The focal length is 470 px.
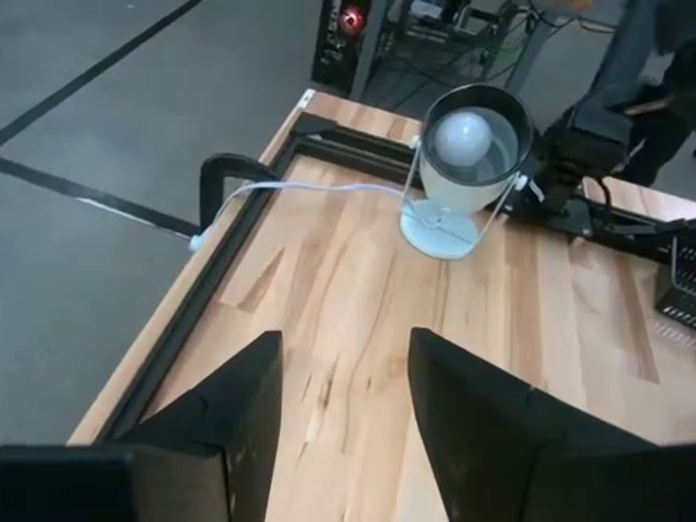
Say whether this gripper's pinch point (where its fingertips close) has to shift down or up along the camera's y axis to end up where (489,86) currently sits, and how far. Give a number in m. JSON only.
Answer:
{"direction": "up", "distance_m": 0.199}

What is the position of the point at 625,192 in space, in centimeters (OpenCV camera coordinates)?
(44.6, -11.1, 79.5)

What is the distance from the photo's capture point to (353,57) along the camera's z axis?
7.999ft

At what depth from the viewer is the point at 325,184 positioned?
0.66 m

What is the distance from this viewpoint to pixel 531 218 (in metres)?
0.67

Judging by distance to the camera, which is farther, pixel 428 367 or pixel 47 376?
pixel 47 376

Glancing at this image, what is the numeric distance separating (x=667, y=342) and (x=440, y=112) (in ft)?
1.28

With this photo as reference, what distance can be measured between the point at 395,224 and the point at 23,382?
1.18 metres

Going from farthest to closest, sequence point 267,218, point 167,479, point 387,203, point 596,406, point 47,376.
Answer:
point 47,376
point 387,203
point 267,218
point 596,406
point 167,479

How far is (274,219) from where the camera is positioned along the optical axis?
59.4 centimetres

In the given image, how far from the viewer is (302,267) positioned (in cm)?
55.0

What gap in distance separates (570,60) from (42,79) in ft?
10.55

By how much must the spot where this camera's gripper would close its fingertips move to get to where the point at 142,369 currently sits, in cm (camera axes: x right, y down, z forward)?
(-18.6, 7.8, 29.9)

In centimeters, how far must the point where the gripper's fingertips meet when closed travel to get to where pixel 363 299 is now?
42.8

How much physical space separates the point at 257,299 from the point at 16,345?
116.5 centimetres

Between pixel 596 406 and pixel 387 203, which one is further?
pixel 387 203

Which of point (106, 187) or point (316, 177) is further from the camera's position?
point (106, 187)

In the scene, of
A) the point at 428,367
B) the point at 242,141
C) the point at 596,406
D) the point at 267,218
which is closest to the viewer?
the point at 428,367

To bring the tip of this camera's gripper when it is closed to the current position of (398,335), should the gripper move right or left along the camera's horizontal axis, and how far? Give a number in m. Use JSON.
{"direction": "right", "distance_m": 0.052}

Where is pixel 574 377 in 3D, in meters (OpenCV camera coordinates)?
(0.242, 0.126, 0.523)

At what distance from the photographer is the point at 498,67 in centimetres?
283.4

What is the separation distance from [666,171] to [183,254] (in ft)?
8.15

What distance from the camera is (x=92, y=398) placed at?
1.22 metres

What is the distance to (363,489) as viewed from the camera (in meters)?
0.40

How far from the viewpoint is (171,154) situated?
78.04 inches

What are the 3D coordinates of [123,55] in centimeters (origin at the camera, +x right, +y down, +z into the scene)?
(-122.7, -112.5, 246.4)

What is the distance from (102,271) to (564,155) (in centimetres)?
142.7
